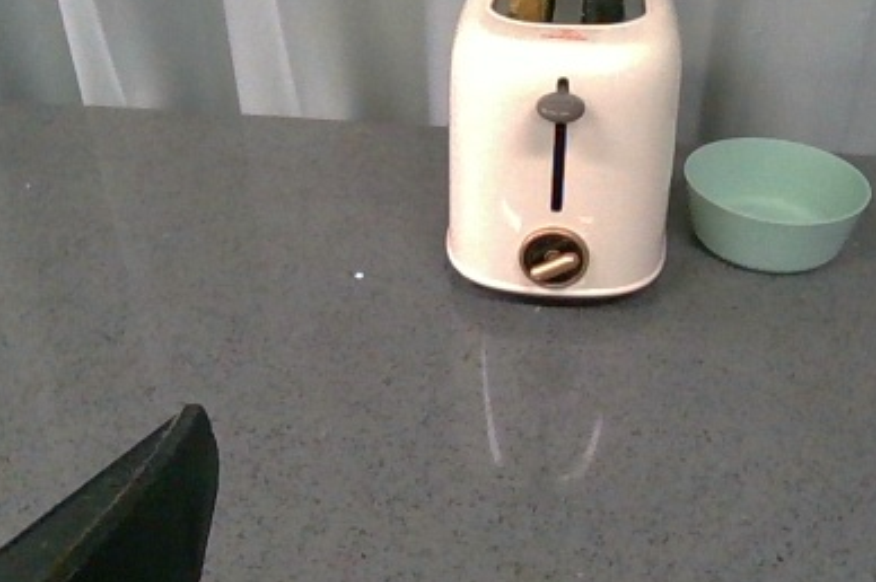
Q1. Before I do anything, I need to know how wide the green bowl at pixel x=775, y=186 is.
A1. 110 millimetres

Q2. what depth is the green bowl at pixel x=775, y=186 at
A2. 647 millimetres

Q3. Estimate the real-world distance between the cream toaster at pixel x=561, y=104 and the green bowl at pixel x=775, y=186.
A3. 262 millimetres

